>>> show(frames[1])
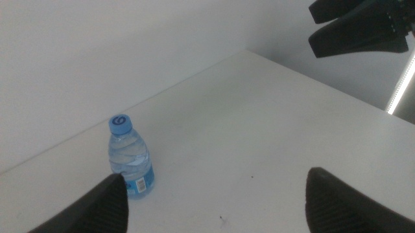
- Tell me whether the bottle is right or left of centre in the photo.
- left
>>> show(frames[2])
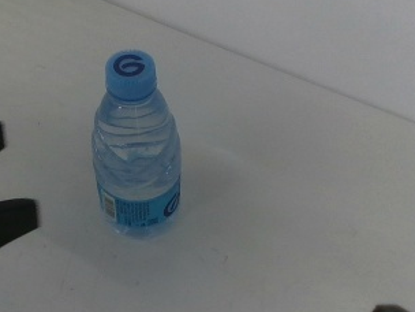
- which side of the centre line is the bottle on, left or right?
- left
